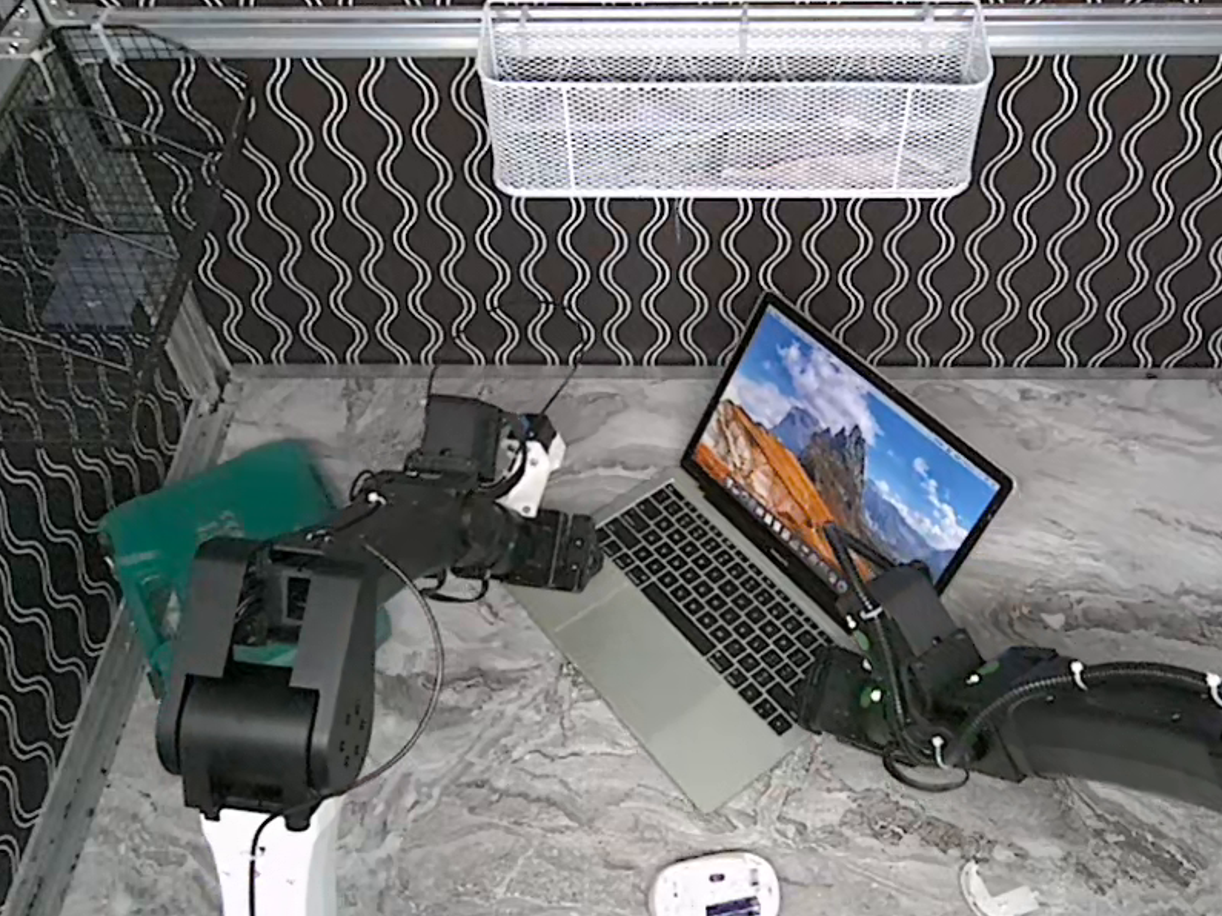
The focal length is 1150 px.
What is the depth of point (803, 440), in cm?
103.7
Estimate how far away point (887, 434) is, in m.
0.974
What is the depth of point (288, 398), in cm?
120.8
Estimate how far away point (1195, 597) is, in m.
1.051
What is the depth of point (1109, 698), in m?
0.635
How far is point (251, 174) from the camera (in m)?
1.084
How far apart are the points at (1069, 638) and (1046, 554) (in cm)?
9.2
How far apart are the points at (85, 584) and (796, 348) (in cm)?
67.9
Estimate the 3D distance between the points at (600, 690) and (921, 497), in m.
0.321
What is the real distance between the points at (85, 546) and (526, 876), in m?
0.504
